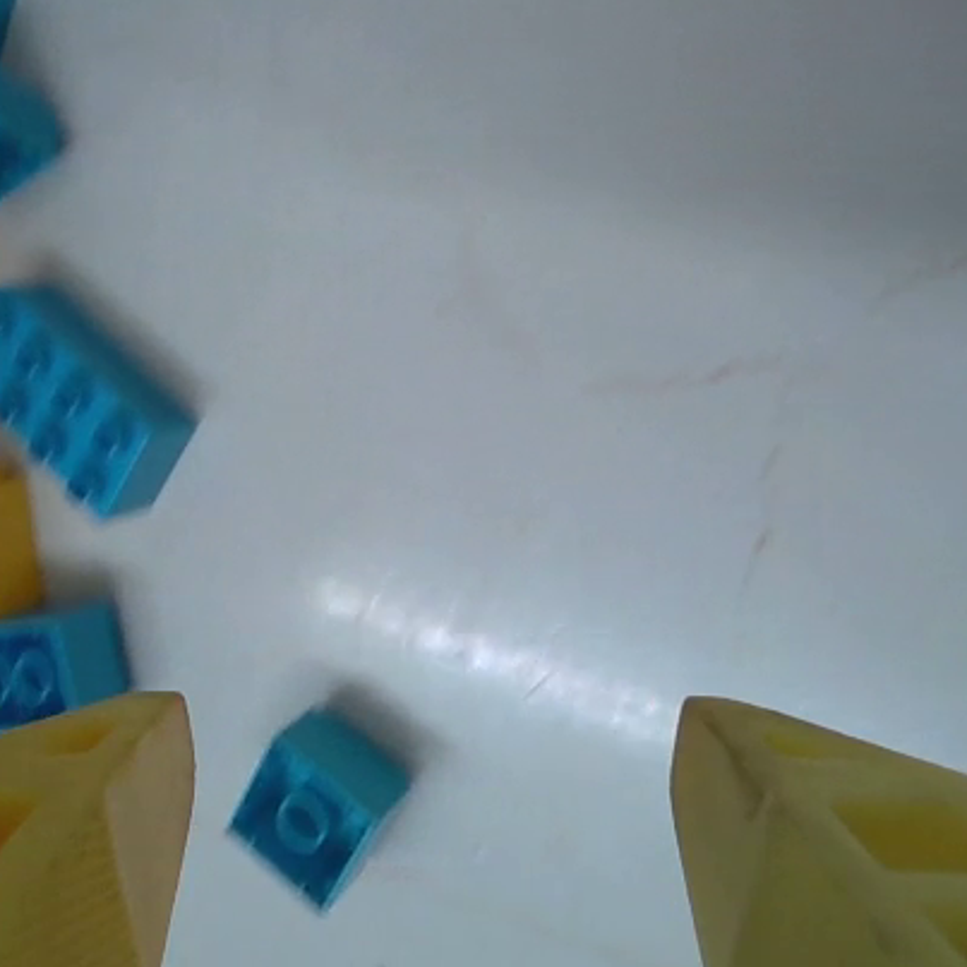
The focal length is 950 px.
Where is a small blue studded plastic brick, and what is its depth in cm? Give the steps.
Location: (317, 800)
Endpoints: (271, 865), (366, 732)
Size in pixels = sqrt((366 - 271)^2 + (865 - 732)^2) = 163 px
True size: about 3.8 cm
Distance = focal length * true size / size in pixels = 950 * 3.8 / 163 = 22.1 cm
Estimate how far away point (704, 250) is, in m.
0.188
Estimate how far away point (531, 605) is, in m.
0.213
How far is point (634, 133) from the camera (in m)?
0.191
